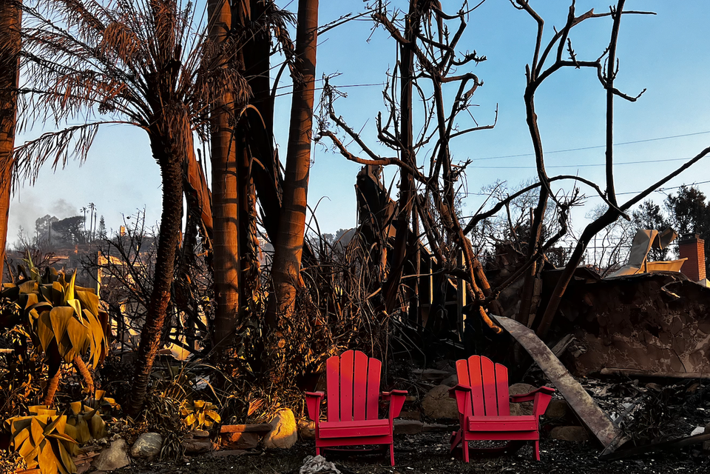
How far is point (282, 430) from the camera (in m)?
4.94
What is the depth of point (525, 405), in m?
6.06
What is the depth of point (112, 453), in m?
4.18
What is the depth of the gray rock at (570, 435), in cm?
522.7
